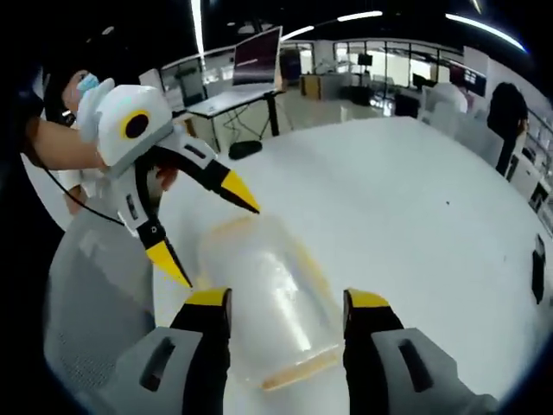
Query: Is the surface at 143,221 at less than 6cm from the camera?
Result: No
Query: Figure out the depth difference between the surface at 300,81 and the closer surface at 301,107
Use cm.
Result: 82.3cm
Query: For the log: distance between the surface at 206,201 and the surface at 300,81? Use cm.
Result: 559.0cm
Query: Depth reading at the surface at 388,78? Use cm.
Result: 334.4cm
